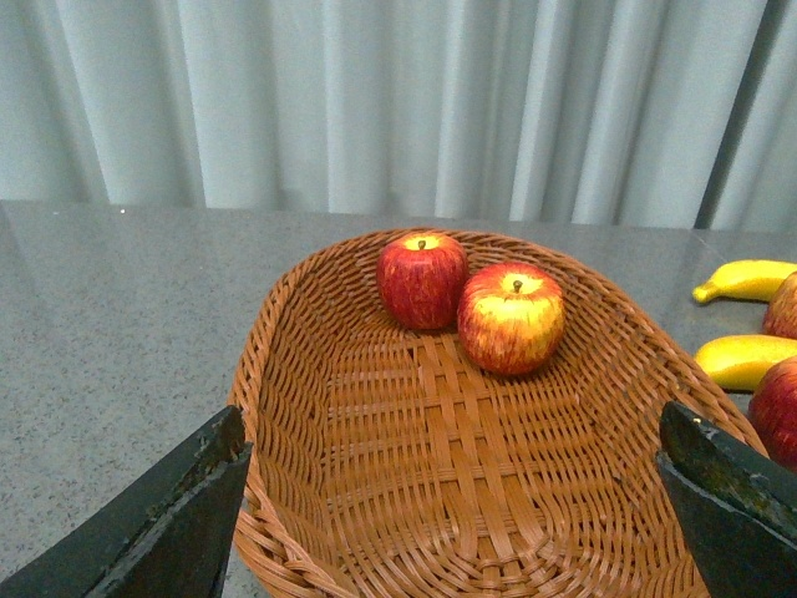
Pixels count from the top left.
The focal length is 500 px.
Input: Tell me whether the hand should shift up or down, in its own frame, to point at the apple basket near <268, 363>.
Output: down
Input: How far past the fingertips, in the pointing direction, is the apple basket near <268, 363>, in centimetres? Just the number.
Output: 14.1
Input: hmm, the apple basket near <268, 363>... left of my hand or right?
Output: left
